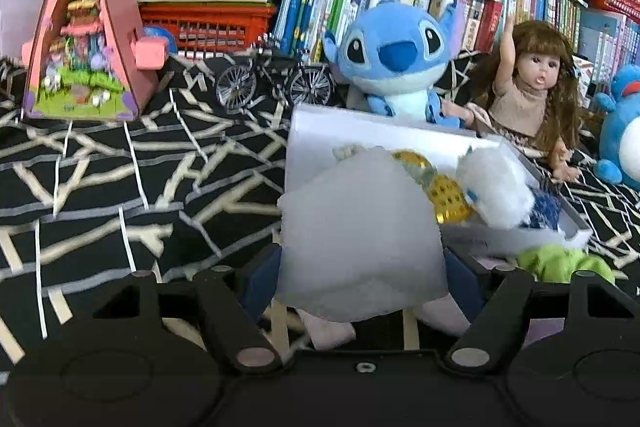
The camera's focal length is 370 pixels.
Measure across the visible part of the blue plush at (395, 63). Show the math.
Actual span ≈ 14.5 cm
Edge pixels: (336, 65), (447, 62)
Apparent span = √((447 − 336)² + (65 − 62)²) = 111 px
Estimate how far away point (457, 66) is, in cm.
57.8
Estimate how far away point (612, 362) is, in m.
0.05
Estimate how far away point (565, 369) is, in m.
0.05
